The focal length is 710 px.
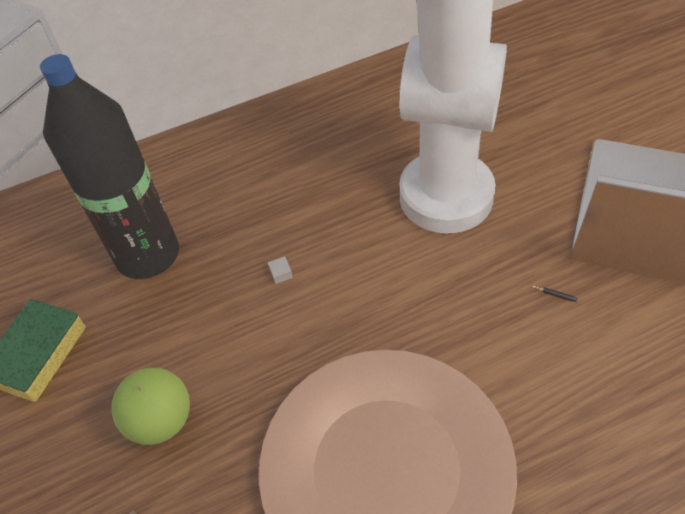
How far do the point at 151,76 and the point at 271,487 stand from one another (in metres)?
1.981

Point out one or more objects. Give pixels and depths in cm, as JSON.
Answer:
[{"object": "bottle", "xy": [106, 171], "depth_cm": 77.4}, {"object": "sponge", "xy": [36, 348], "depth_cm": 83.7}, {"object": "block", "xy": [280, 270], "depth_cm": 90.1}, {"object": "plug", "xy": [556, 294], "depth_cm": 85.9}]

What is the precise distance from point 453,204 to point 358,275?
6.08 inches

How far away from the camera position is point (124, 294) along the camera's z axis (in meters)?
0.915

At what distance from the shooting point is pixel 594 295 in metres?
0.861

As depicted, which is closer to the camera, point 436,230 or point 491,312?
point 491,312

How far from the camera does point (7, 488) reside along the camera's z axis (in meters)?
0.769

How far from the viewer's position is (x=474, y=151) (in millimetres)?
867

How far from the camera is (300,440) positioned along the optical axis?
76.7 centimetres

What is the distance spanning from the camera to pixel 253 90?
2338mm

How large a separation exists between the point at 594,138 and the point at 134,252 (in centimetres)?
65.8

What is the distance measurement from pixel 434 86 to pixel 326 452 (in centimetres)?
41.3

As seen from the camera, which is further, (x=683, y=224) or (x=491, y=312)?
(x=491, y=312)

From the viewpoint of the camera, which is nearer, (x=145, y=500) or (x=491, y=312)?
(x=145, y=500)

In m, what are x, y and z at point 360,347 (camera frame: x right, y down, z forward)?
(0.022, 0.107, 0.842)

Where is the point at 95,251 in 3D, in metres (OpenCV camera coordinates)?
(-0.335, -0.008, 0.962)

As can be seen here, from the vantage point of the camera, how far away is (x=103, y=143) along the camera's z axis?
747mm

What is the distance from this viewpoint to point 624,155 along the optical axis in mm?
979
